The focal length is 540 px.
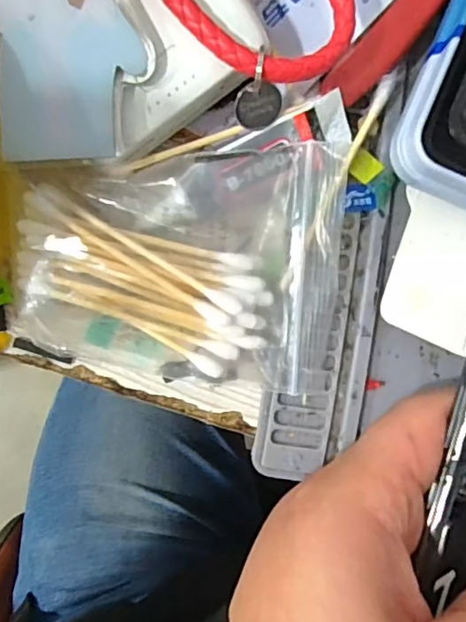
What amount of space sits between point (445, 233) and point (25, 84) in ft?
0.430

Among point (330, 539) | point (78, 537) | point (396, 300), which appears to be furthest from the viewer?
point (78, 537)

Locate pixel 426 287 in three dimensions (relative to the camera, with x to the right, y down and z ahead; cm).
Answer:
(5.8, -0.7, 17.3)

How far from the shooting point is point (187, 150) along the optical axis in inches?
6.52

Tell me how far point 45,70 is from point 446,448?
153 mm

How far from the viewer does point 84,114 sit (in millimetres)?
149

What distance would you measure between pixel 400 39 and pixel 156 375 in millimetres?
127

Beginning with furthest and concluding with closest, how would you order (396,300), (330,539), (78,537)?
(78,537), (396,300), (330,539)

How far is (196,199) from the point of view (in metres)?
0.171

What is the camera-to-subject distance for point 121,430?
1.317ft

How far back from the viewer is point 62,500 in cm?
38.7

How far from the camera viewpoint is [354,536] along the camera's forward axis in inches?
5.42

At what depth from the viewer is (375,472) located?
0.149m

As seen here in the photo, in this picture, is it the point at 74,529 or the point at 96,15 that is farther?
the point at 74,529

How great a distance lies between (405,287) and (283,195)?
46mm

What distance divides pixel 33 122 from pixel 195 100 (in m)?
0.046

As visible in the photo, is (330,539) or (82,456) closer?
(330,539)

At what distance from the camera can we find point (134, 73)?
15.0cm

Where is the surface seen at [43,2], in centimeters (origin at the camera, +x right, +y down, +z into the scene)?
(-5.1, -8.2, 14.1)

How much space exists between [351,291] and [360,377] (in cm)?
2.8

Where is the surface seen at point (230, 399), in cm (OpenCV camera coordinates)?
(-0.1, 3.0, 18.2)

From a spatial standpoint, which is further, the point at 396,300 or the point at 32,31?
the point at 396,300

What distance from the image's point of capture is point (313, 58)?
0.152 metres
